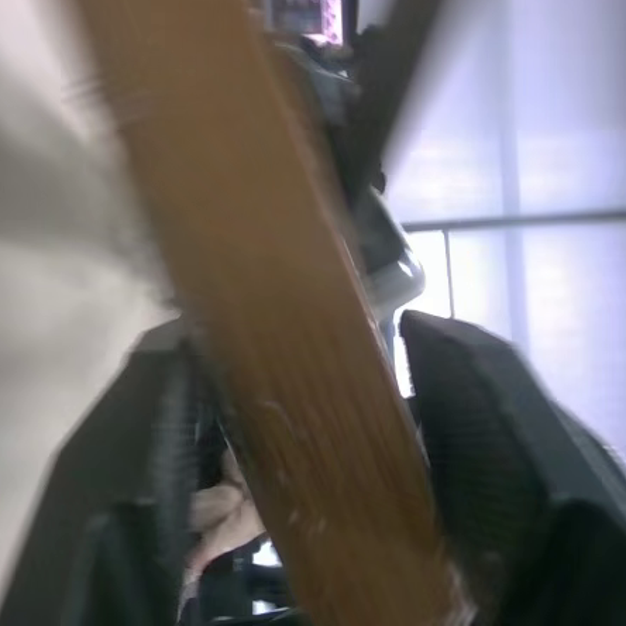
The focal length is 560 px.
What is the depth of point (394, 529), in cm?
7.7
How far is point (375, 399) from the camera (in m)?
0.077
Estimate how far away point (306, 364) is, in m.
0.078
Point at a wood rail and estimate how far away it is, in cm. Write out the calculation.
Position in the image: (268, 302)
Edge pixels: (189, 311), (348, 252)
Size in the image = sqrt((348 - 189)^2 + (311 - 252)^2) = 170 px
Physical size: about 2.4 cm
Depth = focal length * physical size / size in the image = 560 * 2.4 / 170 = 7.9 cm
